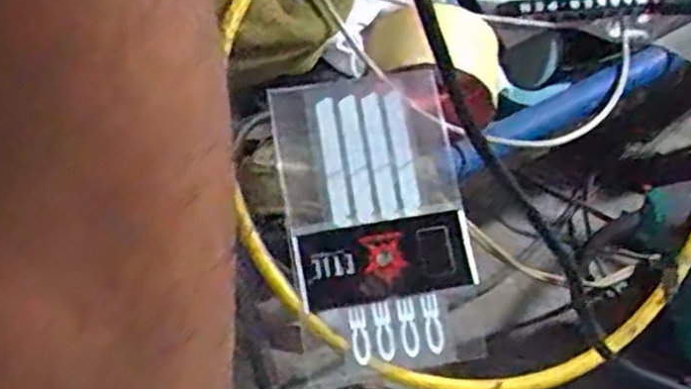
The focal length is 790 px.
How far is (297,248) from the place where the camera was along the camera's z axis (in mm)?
387

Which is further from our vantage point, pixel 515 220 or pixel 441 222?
pixel 515 220

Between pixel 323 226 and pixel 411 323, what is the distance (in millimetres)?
66

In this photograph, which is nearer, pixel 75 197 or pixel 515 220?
pixel 75 197

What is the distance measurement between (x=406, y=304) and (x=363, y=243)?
0.124ft

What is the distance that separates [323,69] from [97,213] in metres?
0.287

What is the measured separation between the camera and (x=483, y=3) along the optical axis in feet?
1.711

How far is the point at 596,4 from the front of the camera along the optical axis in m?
0.505

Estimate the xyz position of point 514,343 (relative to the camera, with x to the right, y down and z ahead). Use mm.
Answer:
(121, 107, 562)

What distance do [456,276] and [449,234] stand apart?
0.073 ft

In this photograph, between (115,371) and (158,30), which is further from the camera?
(115,371)

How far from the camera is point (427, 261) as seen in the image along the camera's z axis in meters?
0.398

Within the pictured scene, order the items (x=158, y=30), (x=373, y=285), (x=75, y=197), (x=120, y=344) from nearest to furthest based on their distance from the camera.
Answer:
1. (x=158, y=30)
2. (x=75, y=197)
3. (x=120, y=344)
4. (x=373, y=285)

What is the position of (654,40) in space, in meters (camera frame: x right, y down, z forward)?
(0.208, -0.104, 0.520)

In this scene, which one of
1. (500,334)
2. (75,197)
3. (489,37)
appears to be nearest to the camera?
(75,197)

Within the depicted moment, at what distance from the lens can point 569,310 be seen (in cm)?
55.5

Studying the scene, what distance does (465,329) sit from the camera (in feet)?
1.883

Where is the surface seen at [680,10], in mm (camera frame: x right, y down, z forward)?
(220, -121, 507)

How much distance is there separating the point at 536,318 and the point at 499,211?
0.321ft

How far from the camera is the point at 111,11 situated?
17.1 centimetres

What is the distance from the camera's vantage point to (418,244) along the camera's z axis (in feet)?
1.316

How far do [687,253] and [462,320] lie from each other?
197 mm

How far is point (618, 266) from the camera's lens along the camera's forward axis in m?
0.568
